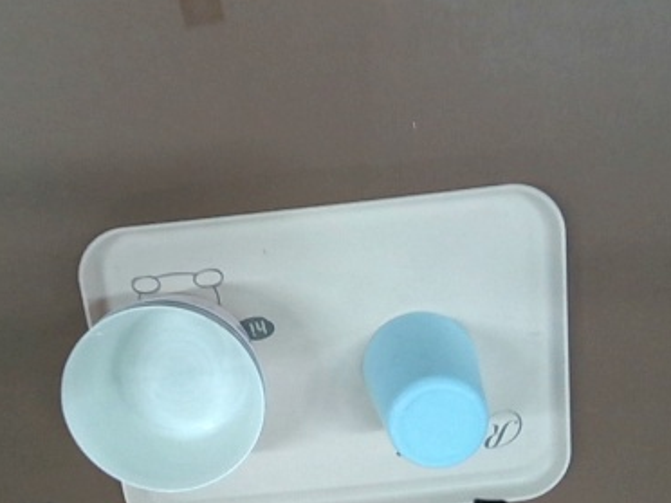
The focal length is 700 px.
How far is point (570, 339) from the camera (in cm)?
46.1
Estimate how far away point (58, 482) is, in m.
0.489
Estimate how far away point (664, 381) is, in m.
0.467
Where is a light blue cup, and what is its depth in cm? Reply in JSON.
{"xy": [421, 361], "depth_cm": 39.7}
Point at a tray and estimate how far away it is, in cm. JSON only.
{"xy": [312, 278], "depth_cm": 44.9}
